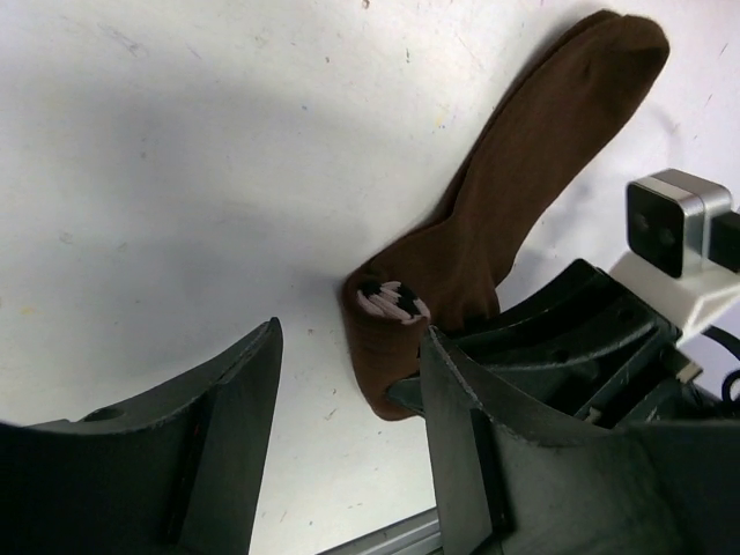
At what distance from the camera does the spot at pixel (650, 287) appear in centimetres? Tell me briefly.
Roughly 22.1 centimetres from the viewpoint.
How far does the spot at pixel (177, 310) lie from the point of view of this shot in centimetres? Tell me briefly.
Approximately 15.5 centimetres.
does the spot at pixel (155, 326) sit further than 30 centimetres away from the lens
Return a boolean.
false
If I'm looking through this camera, how far away is the spot at pixel (547, 355) in centimetres? Tell me briefly.
About 20.3 centimetres from the camera.
distance camera the spot at pixel (577, 282)
(Unit: centimetres) Tell me briefly.
It's about 22.9 centimetres away.
the depth at the spot at pixel (571, 405) in centimetres? Tell me briefly.
20.7 centimetres.
